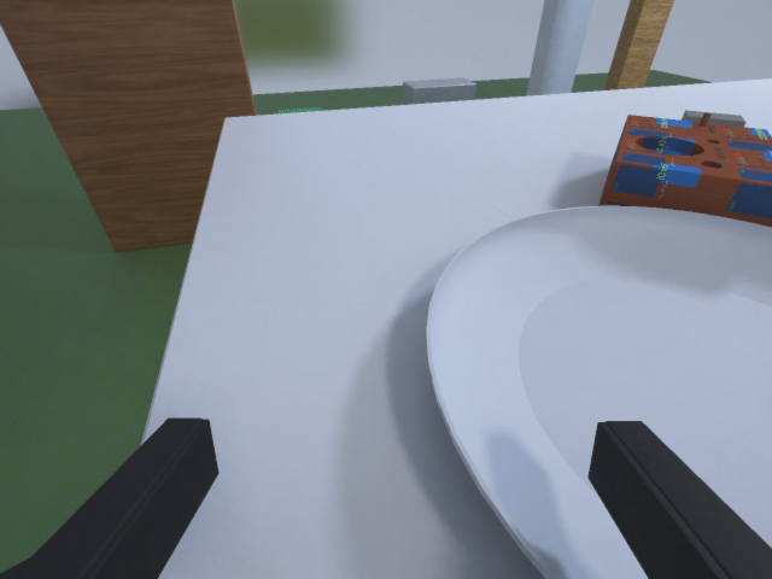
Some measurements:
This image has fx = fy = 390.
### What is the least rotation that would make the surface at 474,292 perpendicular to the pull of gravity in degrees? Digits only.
25

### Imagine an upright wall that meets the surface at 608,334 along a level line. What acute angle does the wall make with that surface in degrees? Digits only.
90

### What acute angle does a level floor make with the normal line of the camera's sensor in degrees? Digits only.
38

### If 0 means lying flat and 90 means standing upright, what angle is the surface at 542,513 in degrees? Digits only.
21

